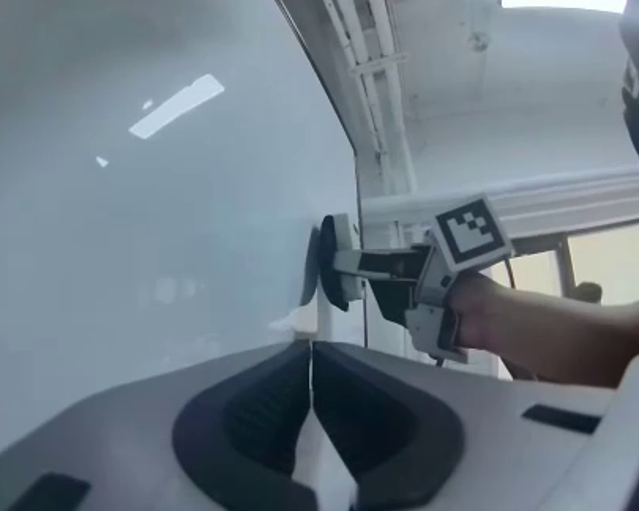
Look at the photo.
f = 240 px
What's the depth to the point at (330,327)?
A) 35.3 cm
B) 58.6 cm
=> A
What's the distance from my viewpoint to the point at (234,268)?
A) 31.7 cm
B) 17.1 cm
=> B
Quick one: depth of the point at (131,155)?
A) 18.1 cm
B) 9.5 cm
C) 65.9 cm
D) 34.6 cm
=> B
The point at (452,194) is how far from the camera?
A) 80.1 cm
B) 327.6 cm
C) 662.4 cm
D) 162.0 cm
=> D
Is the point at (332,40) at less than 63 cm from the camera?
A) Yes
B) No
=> B
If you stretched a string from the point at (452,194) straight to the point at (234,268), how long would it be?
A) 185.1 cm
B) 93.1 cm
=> A
